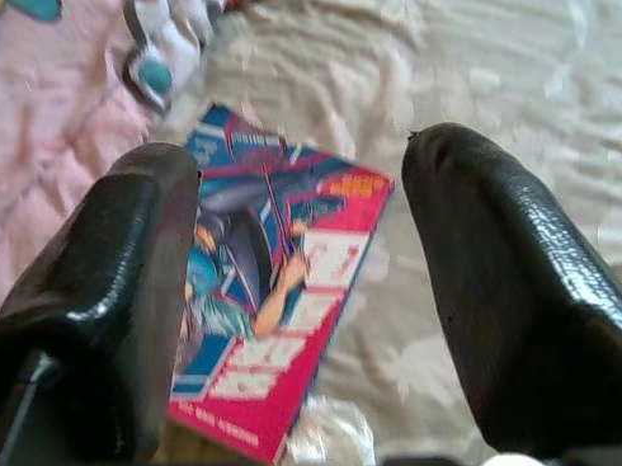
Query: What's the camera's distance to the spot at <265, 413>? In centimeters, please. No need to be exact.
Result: 28cm.
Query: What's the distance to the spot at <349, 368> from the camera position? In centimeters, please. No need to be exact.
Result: 30cm.
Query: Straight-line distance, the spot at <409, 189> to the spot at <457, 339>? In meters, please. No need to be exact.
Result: 0.03m.
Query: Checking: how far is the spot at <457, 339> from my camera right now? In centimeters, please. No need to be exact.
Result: 8cm.
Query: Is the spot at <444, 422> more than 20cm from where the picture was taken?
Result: Yes.
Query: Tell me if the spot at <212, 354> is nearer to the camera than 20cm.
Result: No.
